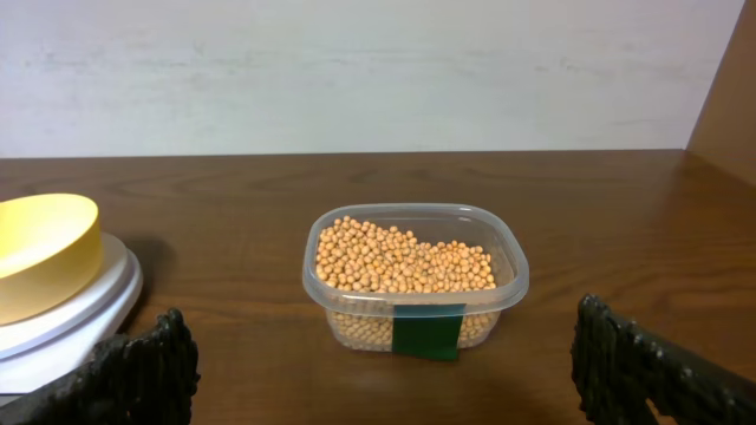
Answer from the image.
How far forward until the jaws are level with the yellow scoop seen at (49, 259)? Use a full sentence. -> The approach depth from the fingertips to the yellow scoop seen at (49, 259) is about 142 mm.
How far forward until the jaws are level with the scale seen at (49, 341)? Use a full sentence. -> The approach depth from the fingertips to the scale seen at (49, 341) is about 131 mm.
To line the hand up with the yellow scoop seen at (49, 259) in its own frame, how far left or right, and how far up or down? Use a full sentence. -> The sideways and vertical offset from the gripper's axis to the yellow scoop seen at (49, 259) is 217 mm left and 63 mm down.
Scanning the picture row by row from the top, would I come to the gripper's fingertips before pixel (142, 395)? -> Yes.
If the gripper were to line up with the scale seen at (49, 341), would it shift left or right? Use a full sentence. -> Aligning the TCP with the scale seen at (49, 341) requires a shift to the left.
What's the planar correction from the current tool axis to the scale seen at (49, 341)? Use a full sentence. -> To center the scale seen at (49, 341) on the tool axis, the gripper moves 230 mm left and 124 mm down.
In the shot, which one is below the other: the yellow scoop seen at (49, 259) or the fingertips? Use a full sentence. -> The fingertips appear below the yellow scoop seen at (49, 259) in the shot.
